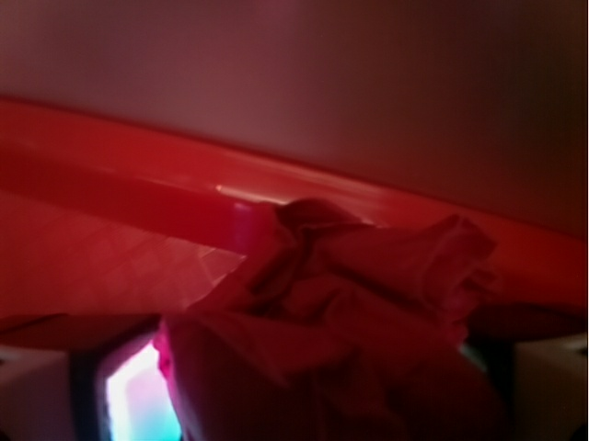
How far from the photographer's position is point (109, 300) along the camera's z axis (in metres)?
0.08

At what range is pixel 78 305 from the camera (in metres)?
0.08

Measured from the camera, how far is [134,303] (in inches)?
3.04

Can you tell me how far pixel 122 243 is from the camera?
0.08 meters

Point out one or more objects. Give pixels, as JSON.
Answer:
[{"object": "red paper", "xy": [341, 322]}]

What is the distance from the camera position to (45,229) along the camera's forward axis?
0.268 feet
